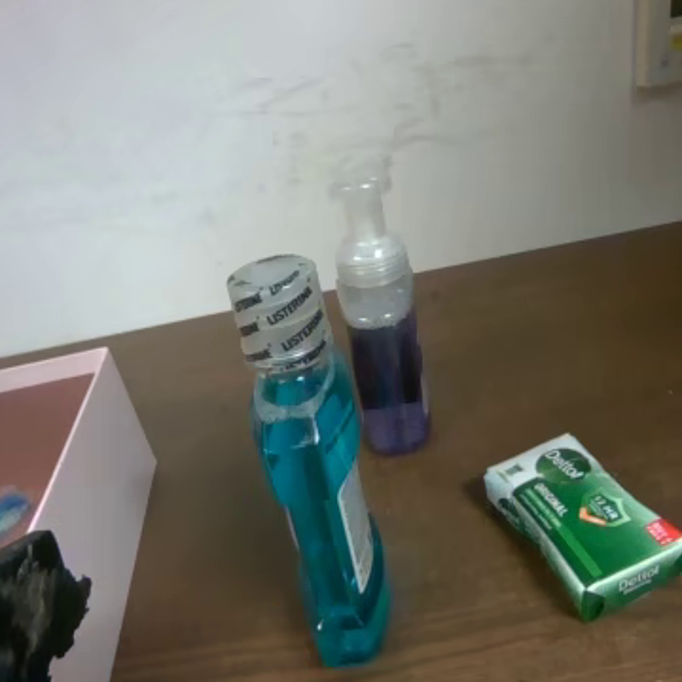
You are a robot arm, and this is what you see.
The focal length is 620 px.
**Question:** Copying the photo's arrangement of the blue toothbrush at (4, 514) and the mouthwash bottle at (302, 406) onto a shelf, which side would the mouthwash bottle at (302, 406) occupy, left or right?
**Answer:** right

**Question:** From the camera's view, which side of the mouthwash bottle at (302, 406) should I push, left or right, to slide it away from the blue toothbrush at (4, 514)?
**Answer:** left

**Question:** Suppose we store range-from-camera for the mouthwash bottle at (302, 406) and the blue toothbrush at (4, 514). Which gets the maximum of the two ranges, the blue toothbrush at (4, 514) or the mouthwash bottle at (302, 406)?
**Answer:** the blue toothbrush

